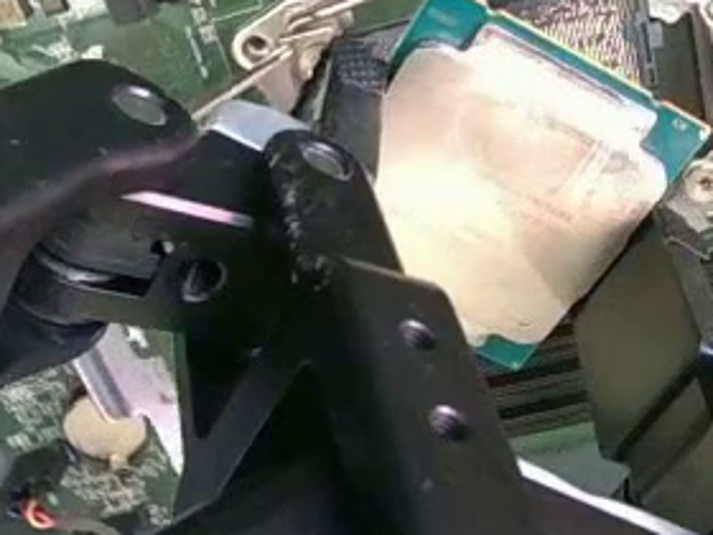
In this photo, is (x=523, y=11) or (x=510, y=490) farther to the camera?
(x=523, y=11)

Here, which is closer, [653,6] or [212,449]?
[212,449]

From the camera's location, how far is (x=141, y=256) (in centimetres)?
10.4

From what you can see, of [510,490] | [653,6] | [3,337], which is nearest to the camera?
[510,490]

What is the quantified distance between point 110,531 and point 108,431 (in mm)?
33

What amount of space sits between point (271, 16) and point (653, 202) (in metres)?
0.09

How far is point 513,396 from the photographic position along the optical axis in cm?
24.2

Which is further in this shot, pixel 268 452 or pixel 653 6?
pixel 653 6

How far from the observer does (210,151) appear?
0.11 metres

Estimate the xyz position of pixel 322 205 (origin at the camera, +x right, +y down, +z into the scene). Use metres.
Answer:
(-0.003, -0.006, 0.104)

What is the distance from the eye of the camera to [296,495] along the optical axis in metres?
0.07

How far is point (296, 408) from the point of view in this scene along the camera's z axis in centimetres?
9.2

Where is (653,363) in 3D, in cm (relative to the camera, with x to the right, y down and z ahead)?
(3.8, 1.2, 12.9)

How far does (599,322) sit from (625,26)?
0.07m

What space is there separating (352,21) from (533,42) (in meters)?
0.07

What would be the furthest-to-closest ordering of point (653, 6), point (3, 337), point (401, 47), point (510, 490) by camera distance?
point (653, 6)
point (401, 47)
point (3, 337)
point (510, 490)

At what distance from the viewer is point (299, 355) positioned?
0.300ft

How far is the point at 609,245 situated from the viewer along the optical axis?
0.15 m

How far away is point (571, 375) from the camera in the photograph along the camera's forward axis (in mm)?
238

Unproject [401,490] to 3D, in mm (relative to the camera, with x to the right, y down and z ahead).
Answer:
(3, 15, 70)

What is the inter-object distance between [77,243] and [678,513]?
0.07 metres

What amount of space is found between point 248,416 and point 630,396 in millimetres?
57

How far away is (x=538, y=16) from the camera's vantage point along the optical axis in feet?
0.63
